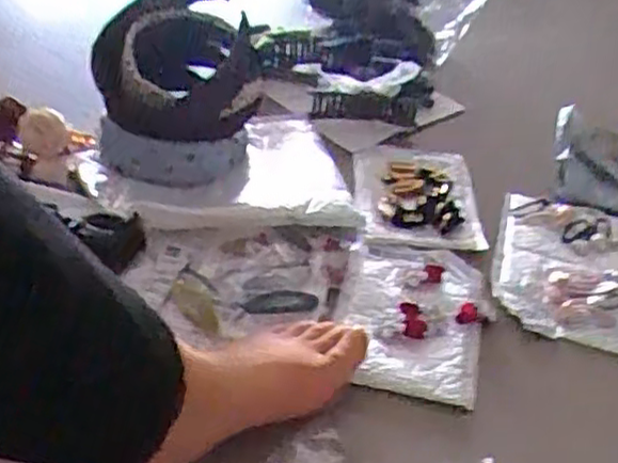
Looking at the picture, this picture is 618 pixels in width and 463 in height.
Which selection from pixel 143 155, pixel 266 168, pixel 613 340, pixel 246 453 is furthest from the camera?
pixel 266 168

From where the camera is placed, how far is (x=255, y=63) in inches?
32.14

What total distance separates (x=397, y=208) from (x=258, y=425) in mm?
306

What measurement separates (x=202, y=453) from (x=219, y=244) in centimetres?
21.9

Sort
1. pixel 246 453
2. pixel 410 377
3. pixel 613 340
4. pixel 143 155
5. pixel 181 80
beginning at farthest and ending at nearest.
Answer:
1. pixel 181 80
2. pixel 143 155
3. pixel 613 340
4. pixel 410 377
5. pixel 246 453

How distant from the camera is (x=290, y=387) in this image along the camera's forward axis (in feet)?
1.802

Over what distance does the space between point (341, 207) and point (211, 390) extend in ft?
0.903

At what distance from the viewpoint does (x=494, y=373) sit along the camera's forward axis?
2.025 ft

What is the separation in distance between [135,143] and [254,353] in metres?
0.306

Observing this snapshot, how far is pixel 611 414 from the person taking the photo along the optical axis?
58.3 cm

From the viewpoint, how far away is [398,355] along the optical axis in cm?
61.2

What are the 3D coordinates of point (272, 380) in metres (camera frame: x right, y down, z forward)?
(-0.026, 0.106, 0.541)

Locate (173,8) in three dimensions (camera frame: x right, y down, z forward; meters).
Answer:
(-0.141, -0.233, 0.792)

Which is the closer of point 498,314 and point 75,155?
point 498,314

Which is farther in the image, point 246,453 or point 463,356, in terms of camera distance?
point 463,356

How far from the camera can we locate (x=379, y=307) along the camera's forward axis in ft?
2.144

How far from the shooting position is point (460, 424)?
1.887 feet

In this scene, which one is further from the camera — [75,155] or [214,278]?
[75,155]

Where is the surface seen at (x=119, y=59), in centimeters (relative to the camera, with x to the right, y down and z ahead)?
(-18.7, -17.0, 75.1)

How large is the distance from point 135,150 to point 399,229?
0.911 ft

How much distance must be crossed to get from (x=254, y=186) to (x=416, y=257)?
0.787ft

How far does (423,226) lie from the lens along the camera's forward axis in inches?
29.60

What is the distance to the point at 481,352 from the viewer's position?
634 mm
